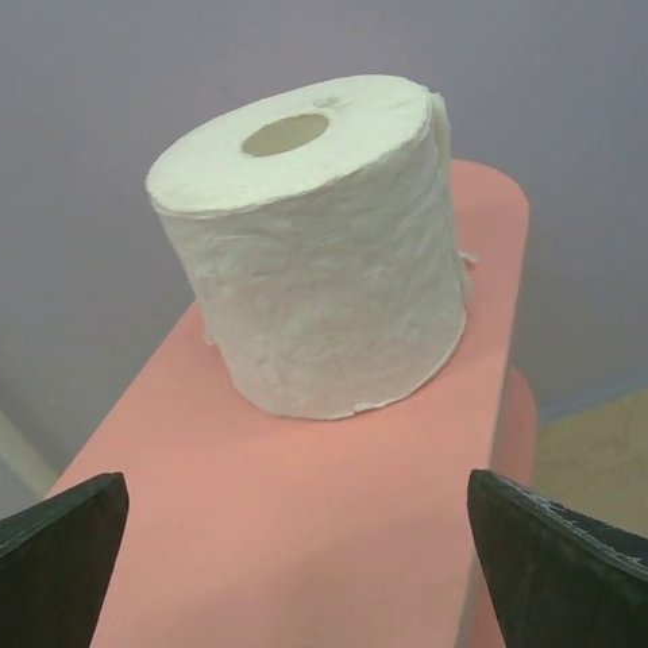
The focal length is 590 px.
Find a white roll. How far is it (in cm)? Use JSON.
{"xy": [301, 188], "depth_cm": 18.0}
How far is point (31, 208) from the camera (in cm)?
41.7
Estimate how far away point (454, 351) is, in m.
0.25
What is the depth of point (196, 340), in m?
0.31
